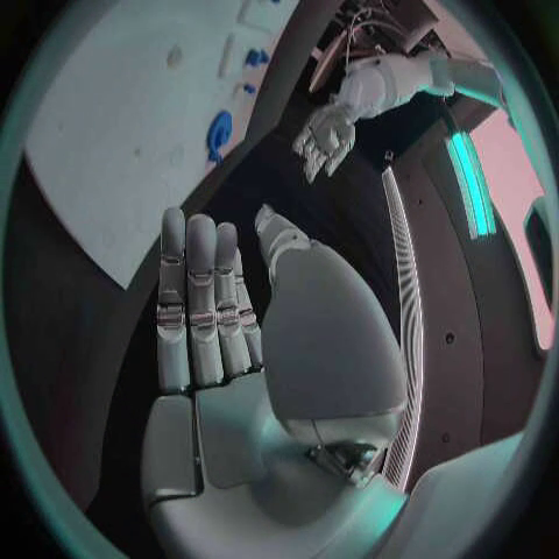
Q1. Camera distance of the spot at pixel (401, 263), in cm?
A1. 154.7 centimetres

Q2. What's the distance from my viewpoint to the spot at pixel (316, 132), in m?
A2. 0.268 metres

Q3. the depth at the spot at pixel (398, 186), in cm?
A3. 181.2 centimetres

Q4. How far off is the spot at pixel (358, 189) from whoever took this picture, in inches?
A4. 62.2 inches

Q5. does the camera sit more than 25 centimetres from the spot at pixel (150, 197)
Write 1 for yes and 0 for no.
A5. 0

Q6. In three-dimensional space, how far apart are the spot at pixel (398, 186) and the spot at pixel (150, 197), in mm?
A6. 2816 millimetres

